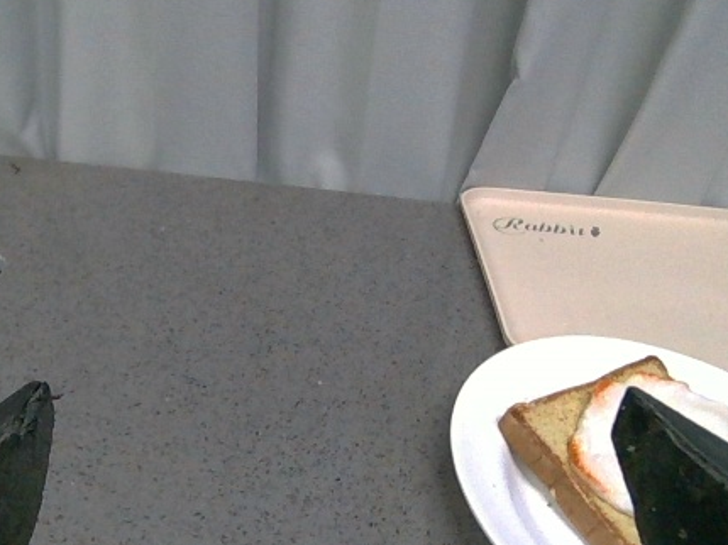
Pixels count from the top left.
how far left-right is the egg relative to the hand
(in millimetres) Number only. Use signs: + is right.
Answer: +163
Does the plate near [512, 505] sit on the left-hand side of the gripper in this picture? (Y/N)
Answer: N
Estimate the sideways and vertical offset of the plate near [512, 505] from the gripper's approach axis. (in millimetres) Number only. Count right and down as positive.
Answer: (+118, +201)
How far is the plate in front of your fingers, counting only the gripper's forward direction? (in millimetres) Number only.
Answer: 163
